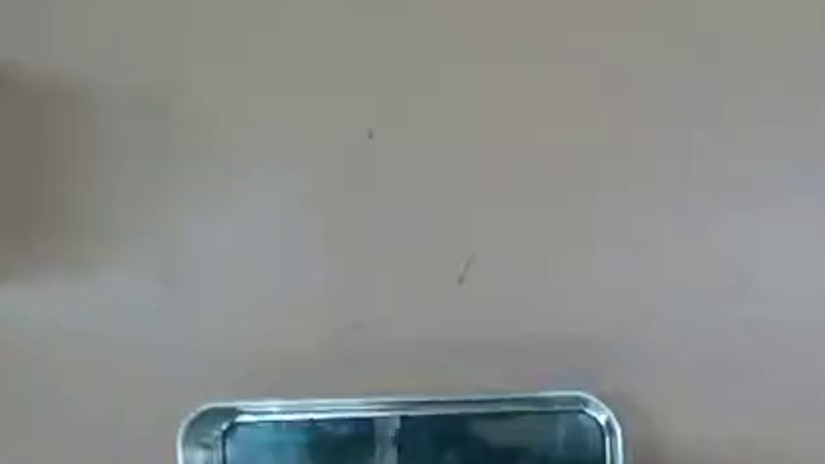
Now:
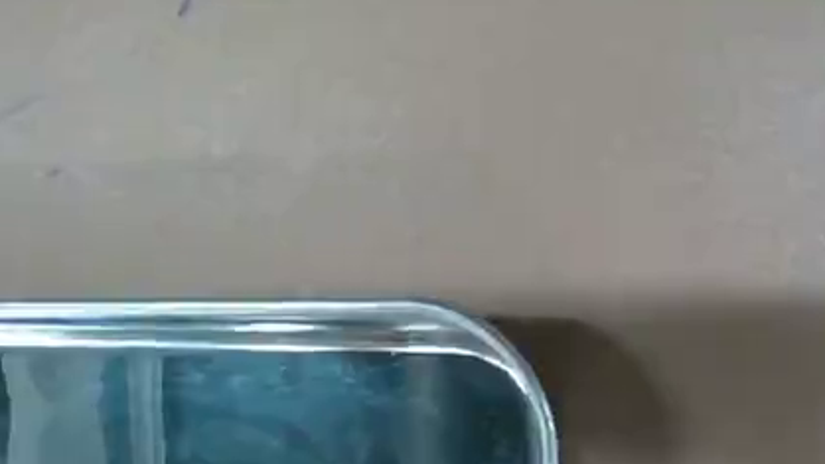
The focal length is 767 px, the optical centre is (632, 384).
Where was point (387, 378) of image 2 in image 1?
[551, 421]
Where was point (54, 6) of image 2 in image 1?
[404, 281]
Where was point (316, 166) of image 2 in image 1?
[518, 342]
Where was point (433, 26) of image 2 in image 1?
[566, 294]
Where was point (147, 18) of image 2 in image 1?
[446, 286]
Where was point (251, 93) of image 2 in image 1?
[491, 315]
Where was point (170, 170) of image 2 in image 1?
[453, 344]
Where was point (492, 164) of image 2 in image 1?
[589, 342]
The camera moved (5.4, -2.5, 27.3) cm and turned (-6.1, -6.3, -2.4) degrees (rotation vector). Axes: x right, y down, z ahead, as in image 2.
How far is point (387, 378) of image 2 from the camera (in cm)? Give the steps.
Same point in image 1: (551, 421)
Lens distortion: small
Corrected for the turn = (551, 421) rotated by (6.1, 6.3, 2.4) degrees = (636, 338)
Shift in x = 636 - 387 = 249 px
Pixels from centre = 636 - 632 = 4 px
Depth = (focal length * move right - pixels from centre * move ahead) / shift = (767 * 5.4 - 4 * 27.3) / 249 = (4141.8 - 109.2) / 249 = 4032.6 / 249 = 16.2 cm
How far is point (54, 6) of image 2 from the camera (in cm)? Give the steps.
Same point in image 1: (404, 281)
Lens distortion: small
Corrected for the turn = (404, 281) rotated by (6.1, 6.3, 2.4) degrees = (496, 192)
Shift in x = 496 - 54 = 442 px
Pixels from centre = 496 - 632 = -136 px
Depth = (focal length * move right - pixels from centre * move ahead) / shift = (767 * 5.4 - (-136) * 27.3) / 442 = (4141.8 - (-3712.8)) / 442 = 7854.6 / 442 = 17.8 cm
